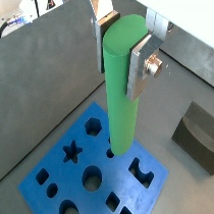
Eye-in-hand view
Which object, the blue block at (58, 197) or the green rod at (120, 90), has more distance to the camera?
the blue block

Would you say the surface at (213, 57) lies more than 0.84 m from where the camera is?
nope

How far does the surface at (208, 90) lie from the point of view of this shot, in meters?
roughly 0.53 m

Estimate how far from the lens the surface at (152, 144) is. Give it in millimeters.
roughly 433 mm

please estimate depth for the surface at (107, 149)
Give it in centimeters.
roughly 37 cm

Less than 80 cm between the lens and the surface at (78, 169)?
yep

